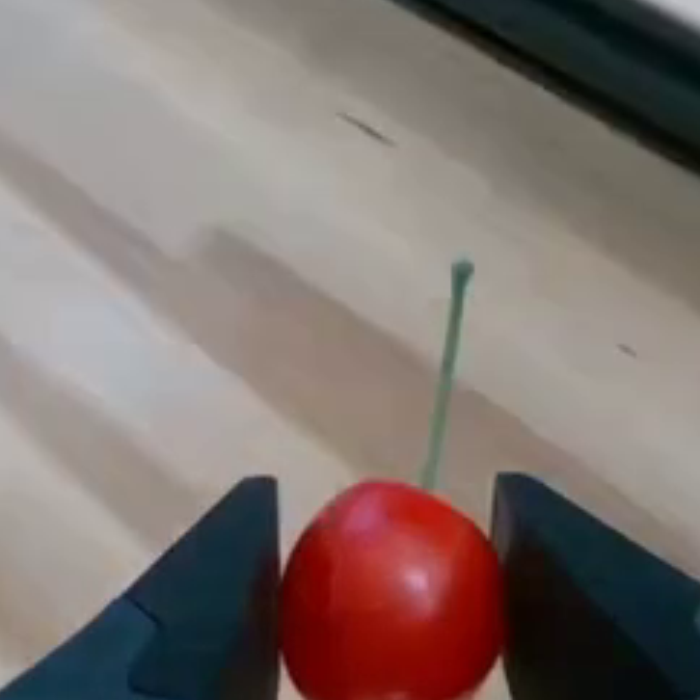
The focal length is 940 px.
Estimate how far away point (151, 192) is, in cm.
24.1
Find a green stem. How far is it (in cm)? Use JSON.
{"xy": [467, 267], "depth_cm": 21.4}
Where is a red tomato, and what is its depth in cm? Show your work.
Location: (394, 571)
Endpoints: (298, 545), (481, 682)
Span in the image = sqrt((481 - 298)^2 + (682 - 545)^2) = 229 px
True span ≈ 2.2 cm
Depth = focal length * true span / span in the image = 940 * 2.2 / 229 = 9.0 cm
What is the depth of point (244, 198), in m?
0.234
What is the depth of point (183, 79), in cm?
24.7
